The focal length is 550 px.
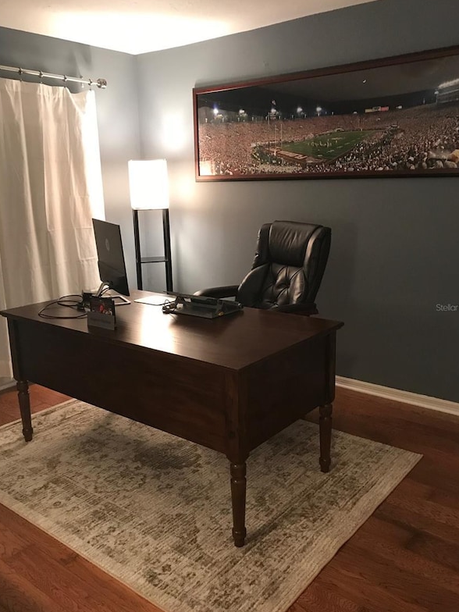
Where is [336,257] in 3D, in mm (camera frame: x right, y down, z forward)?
(686, -312, 3506)

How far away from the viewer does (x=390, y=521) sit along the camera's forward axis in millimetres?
2237

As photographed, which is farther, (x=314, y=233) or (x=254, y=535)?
(x=314, y=233)

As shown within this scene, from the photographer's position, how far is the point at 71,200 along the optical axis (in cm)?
390

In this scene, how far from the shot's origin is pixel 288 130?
3.55 m

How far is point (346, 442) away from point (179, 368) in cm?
119

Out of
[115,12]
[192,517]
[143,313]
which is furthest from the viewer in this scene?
[115,12]

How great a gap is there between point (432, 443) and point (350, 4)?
248cm

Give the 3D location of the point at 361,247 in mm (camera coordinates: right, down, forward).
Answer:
(812, -359, 3386)

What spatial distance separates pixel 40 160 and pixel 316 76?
6.14 ft

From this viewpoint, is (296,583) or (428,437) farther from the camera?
(428,437)

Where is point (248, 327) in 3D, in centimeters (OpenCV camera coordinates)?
(8, 9, 238)

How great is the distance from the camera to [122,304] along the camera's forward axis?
2896 mm

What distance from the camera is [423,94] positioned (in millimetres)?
2963

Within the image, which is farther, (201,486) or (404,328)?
(404,328)

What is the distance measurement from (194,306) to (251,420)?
794mm

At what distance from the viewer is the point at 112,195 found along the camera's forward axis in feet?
14.2

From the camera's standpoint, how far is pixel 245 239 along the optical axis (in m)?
3.96

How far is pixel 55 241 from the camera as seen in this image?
3.81m

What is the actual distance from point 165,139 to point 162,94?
328 millimetres

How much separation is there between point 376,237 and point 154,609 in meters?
2.36

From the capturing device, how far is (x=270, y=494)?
2.43 metres

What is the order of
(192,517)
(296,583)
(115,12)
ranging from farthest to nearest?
(115,12) → (192,517) → (296,583)
